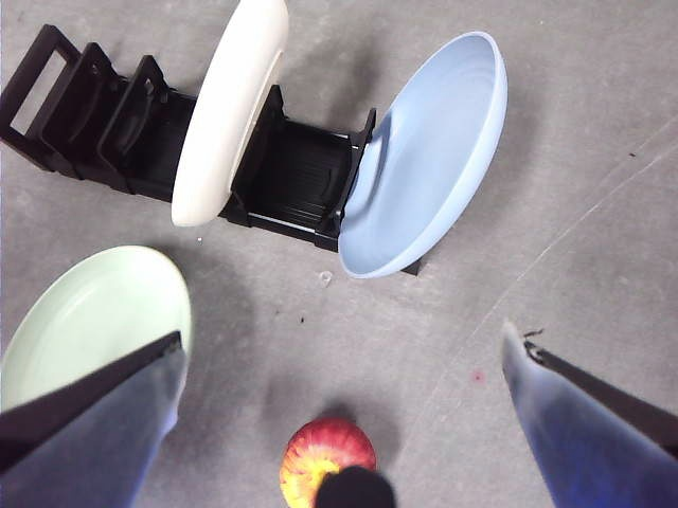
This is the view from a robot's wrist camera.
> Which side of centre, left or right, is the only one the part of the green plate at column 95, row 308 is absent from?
Right.
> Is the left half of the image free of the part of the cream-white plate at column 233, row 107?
No.
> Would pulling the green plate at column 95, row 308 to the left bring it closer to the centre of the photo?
No.
